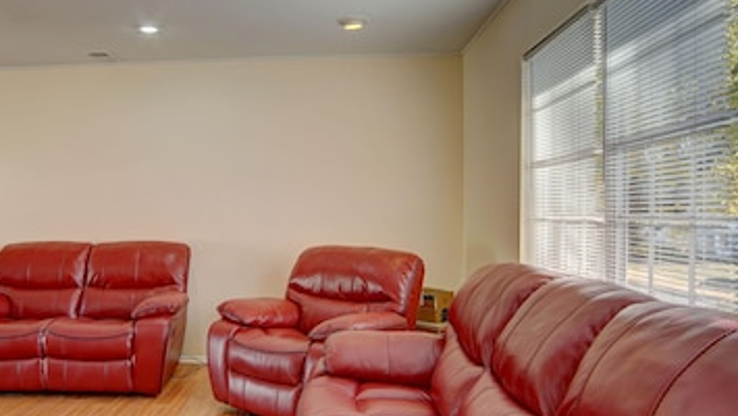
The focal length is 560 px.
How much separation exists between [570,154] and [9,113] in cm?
437

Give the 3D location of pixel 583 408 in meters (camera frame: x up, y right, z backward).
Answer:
(-0.48, 0.49, -1.42)

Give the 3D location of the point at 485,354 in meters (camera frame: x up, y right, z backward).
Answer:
(-0.54, 0.41, -2.16)

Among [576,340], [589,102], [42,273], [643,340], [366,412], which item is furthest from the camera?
[42,273]

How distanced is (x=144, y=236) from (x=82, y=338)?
48.7 inches

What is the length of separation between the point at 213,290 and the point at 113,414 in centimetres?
142

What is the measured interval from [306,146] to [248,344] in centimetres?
189

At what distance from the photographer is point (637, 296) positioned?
162cm

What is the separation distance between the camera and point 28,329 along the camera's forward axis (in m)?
3.47

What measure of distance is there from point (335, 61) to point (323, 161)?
2.67 ft

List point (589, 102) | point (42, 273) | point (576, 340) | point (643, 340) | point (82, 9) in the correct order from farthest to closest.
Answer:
point (42, 273), point (82, 9), point (589, 102), point (576, 340), point (643, 340)

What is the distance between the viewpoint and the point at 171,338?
3.70m

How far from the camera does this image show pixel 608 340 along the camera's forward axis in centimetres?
149

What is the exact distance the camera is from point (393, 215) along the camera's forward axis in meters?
4.63

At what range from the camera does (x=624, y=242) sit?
2270 mm

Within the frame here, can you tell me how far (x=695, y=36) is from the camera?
185cm

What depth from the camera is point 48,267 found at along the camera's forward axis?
4.02m

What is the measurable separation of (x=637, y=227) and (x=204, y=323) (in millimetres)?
3406

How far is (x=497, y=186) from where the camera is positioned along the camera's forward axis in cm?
371

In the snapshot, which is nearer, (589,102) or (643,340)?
(643,340)

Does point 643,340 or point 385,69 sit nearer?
point 643,340

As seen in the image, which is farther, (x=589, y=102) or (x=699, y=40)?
(x=589, y=102)

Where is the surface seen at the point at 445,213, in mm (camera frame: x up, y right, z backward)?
(-45, 579, -4652)
